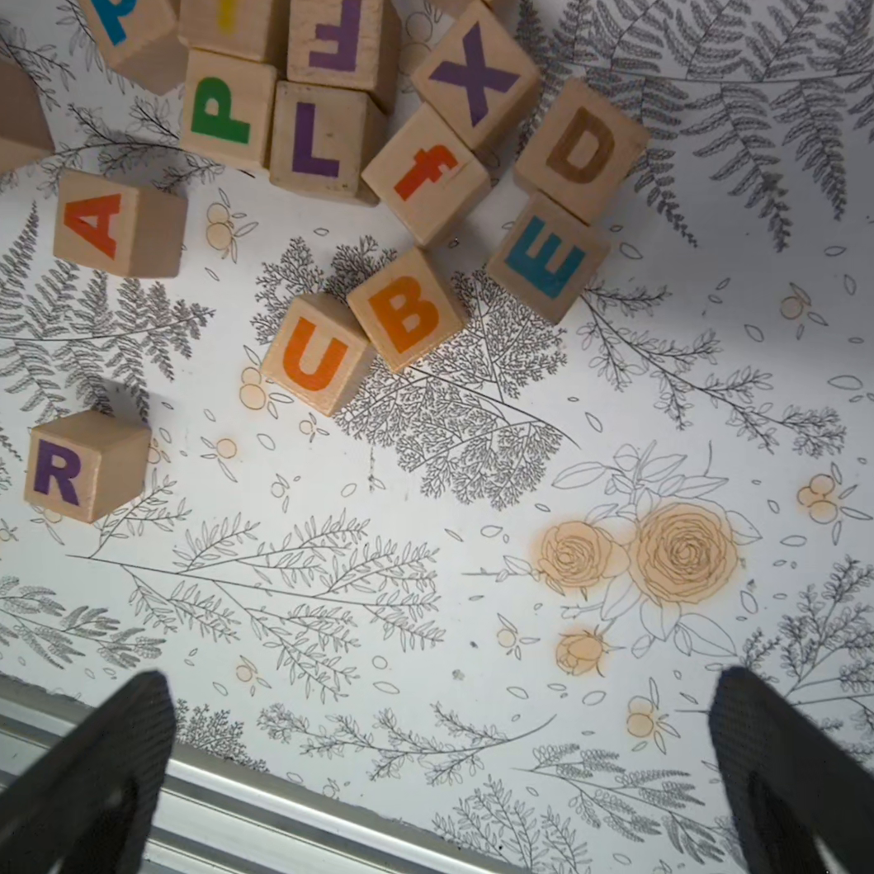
If the wrist rolled 180 degrees so the camera is upside down, would the cube at [479, 79] show up to the right or left of the plain-wood letter block at [89, 451]?
left
If a scanner bar swept this photo starting at its right side, which would it pass over later, the cube at [479, 79] or the plain-wood letter block at [89, 451]?
the plain-wood letter block
In a NumPy image array indexed as img[row, col] with row 0 at the top, is the row index of the cube at [479, 79] smaller than that of the plain-wood letter block at [89, 451]?
yes
If the picture loses rows of pixels from its bottom, does the cube at [479, 79] outlast the plain-wood letter block at [89, 451]?
yes
